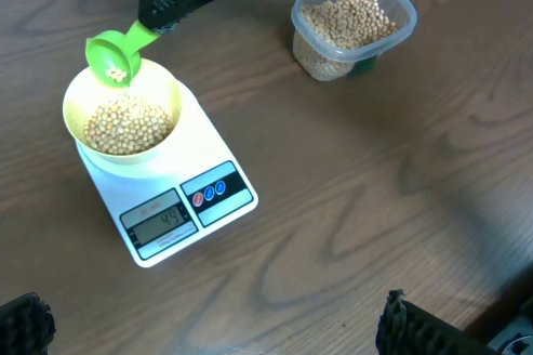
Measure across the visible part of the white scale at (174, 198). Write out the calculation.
Real size ≈ 15.0 cm
Opposite edges: (107, 207), (224, 142)
Apparent size = √((224 − 107)² + (207 − 142)²) = 134 px
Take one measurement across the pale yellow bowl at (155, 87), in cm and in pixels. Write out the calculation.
Real size ≈ 11.5 cm
Opposite edges: (65, 123), (180, 105)
Apparent size = √((180 − 65)² + (123 − 105)²) = 116 px
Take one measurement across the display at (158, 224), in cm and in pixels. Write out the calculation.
Real size ≈ 5.2 cm
Opposite edges: (136, 236), (180, 213)
Apparent size = √((180 − 136)² + (236 − 213)²) = 50 px
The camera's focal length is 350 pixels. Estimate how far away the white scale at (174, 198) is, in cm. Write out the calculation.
Distance = focal length × real size ÷ apparent size = 350 × 15.0 ÷ 134 = 39.2 cm
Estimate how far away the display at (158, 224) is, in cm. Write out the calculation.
Distance = focal length × real size ÷ apparent size = 350 × 5.2 ÷ 50 = 36.4 cm
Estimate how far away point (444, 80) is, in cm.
51.2
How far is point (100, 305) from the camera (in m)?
0.351
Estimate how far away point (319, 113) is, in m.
0.467
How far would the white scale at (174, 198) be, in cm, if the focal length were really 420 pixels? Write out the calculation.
Distance = focal length × real size ÷ apparent size = 420 × 15.0 ÷ 134 = 47.0 cm
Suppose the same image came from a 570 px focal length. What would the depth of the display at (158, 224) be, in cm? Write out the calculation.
Distance = focal length × real size ÷ apparent size = 570 × 5.2 ÷ 50 = 59.3 cm
